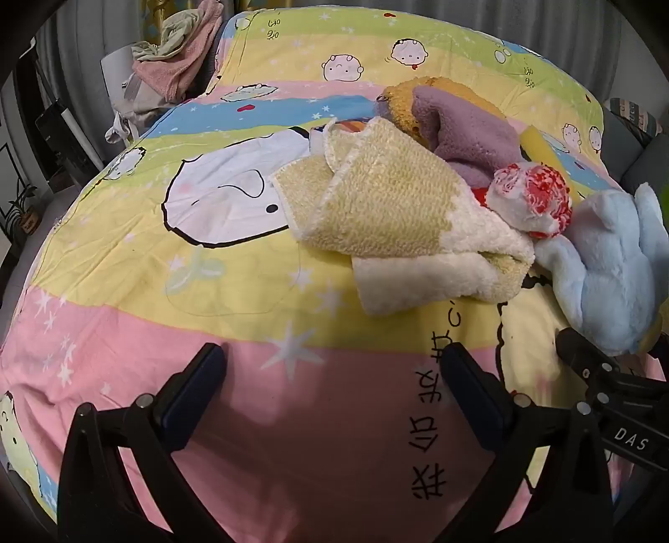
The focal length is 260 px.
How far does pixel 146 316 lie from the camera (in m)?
0.112

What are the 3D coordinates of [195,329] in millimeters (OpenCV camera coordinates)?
(-70, 28, 112)

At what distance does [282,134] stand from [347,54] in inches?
12.97

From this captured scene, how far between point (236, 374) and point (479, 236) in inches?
4.84

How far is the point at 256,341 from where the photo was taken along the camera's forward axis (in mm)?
112

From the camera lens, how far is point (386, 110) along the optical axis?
0.206m

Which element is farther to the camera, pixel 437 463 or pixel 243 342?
pixel 243 342

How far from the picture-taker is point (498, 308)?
0.121 meters

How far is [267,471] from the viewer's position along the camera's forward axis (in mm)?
76

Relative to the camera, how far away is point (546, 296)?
0.412 ft

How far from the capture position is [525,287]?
0.425 ft

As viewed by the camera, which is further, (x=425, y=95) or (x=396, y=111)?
(x=396, y=111)

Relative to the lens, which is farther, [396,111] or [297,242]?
[396,111]

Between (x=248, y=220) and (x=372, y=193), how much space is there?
92mm

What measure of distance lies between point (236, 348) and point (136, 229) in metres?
0.134

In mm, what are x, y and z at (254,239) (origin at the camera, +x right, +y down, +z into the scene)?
(-49, -21, 151)

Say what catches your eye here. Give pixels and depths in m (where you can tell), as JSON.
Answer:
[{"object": "plush", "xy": [606, 268]}, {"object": "purple fleece", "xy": [473, 129], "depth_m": 0.126}, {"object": "cartoon quilt", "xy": [125, 258], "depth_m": 0.135}]

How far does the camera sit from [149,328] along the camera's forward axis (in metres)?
0.109
